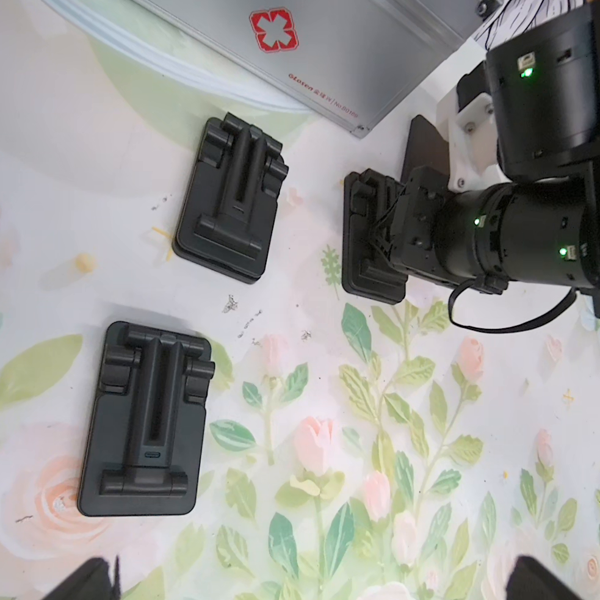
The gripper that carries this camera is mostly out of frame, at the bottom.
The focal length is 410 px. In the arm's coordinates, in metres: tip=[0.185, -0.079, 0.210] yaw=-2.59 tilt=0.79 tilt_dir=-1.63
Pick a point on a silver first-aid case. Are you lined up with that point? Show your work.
Silver first-aid case: pixel (346, 52)
Going straight down, the gripper lands at: (163, 480)
Offset right in the picture: about 0.121 m
Offset up in the picture: about 0.309 m
Picture right, in the arm's axes = (cos(yaw), sin(yaw)) = (cos(-2.59), sin(-2.59)) = (-0.852, -0.524)
Picture up, in the arm's axes = (-sin(yaw), cos(yaw)) = (0.524, -0.852)
Move = offset right * picture right + offset up * picture up = 0.121 * (-0.852, -0.524) + 0.309 * (0.524, -0.852) = (0.059, -0.327) m
Target = tip + move = (0.185, -0.079) + (0.059, -0.327) = (0.244, -0.406) m
Distance to move = sqrt(0.059^2 + (-0.327)^2) = 0.332 m
Lined up (within 0.02 m)? 0.332 >= 0.02, so no
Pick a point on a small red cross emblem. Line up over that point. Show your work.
Small red cross emblem: pixel (273, 22)
Going straight down, the gripper lands at: (163, 480)
Offset right in the picture: about 0.061 m
Offset up in the picture: about 0.317 m
Picture right, in the arm's axes = (cos(yaw), sin(yaw)) = (cos(-2.59), sin(-2.59)) = (-0.852, -0.524)
Picture up, in the arm's axes = (-sin(yaw), cos(yaw)) = (0.524, -0.852)
Move = offset right * picture right + offset up * picture up = 0.061 * (-0.852, -0.524) + 0.317 * (0.524, -0.852) = (0.114, -0.302) m
Target = tip + move = (0.185, -0.079) + (0.114, -0.302) = (0.299, -0.381) m
Distance to move = sqrt(0.114^2 + (-0.302)^2) = 0.323 m
Lined up before moving (within 0.02 m)? 0.323 >= 0.02, so no
